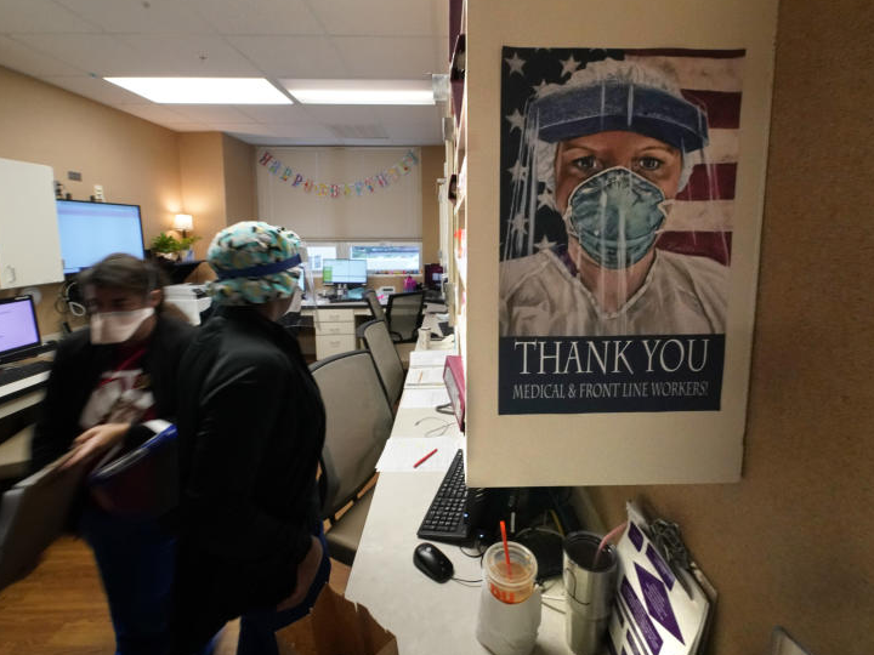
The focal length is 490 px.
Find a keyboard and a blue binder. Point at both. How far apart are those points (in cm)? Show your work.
Keyboard: at (452, 508), depth ~ 120.7 cm
Blue binder: at (140, 478), depth ~ 118.0 cm
Gap in the image plane ~ 76.1 cm
Depth gap = 120.7 - 118.0 = 2.7 cm
Total distance = sqrt(gap in the image plane**2 + depth gap**2) = sqrt(76.1**2 + 2.7**2) = 76.1 cm
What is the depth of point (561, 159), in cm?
61.7
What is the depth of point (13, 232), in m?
2.352
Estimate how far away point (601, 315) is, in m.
0.639
